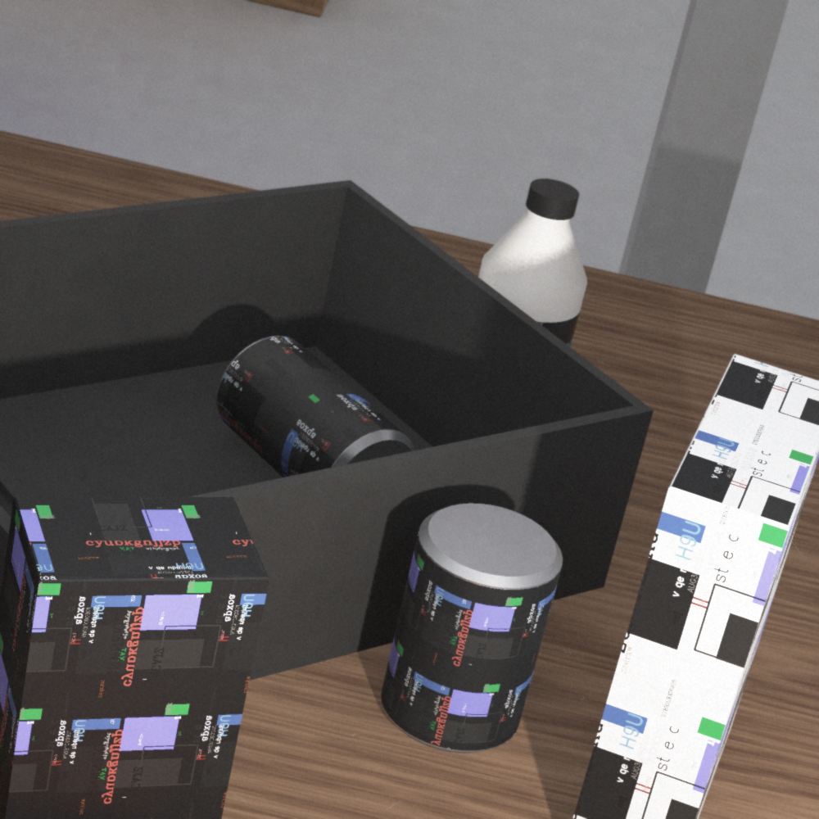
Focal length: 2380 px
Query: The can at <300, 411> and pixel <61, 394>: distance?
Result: 0.6 ft
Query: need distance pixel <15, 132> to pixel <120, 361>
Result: 7.8 ft
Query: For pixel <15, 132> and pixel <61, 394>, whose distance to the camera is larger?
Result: Pixel <15, 132>
